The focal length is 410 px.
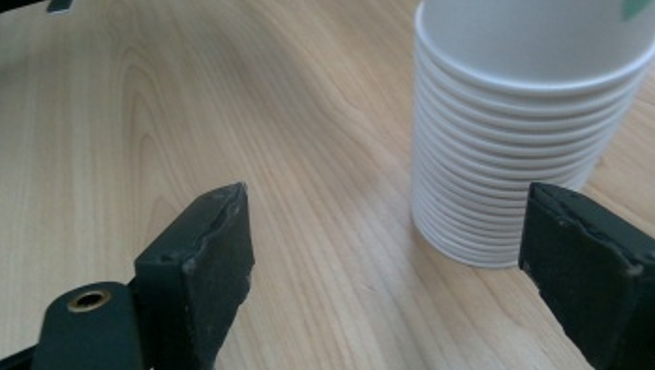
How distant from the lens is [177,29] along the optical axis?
1.160 feet

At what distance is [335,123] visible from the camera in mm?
255

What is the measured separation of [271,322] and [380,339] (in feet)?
0.16

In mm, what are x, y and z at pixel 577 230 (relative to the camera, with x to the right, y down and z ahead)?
(49, 9, 76)

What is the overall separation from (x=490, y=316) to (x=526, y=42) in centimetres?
11.5

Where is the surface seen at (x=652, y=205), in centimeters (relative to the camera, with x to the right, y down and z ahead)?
(15.9, 1.0, 18.8)

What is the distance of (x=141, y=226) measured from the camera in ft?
0.74

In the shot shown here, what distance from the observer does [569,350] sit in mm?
154

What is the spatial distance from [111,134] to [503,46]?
256 millimetres

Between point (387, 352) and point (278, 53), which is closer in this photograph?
point (387, 352)

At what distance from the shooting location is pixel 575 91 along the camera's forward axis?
0.343 ft

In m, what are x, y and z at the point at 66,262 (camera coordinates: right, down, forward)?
(-0.134, 0.040, 0.217)

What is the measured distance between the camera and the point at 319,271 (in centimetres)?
19.2

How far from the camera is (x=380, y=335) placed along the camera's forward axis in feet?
0.56

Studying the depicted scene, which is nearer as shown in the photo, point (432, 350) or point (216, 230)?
point (216, 230)

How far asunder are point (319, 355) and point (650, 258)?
132 millimetres

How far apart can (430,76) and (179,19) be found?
30.7cm

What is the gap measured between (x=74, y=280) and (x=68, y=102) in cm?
15.8

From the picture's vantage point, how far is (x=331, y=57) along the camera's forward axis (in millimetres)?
300

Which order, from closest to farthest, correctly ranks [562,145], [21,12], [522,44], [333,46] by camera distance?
[522,44] < [562,145] < [333,46] < [21,12]

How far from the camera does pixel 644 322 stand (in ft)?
0.21

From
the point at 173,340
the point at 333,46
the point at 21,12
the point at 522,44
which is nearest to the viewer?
the point at 173,340

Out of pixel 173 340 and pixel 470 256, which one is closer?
pixel 173 340
